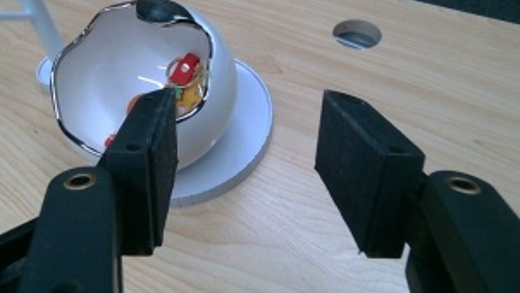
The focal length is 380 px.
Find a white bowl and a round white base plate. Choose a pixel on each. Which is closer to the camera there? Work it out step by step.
White bowl: at (147, 35), depth ≈ 31.6 cm
Round white base plate: at (207, 180), depth ≈ 28.4 cm
Depths: 28.4 < 31.6
Answer: round white base plate
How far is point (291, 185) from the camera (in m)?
0.290
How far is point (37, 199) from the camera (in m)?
0.306
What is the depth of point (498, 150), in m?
0.291
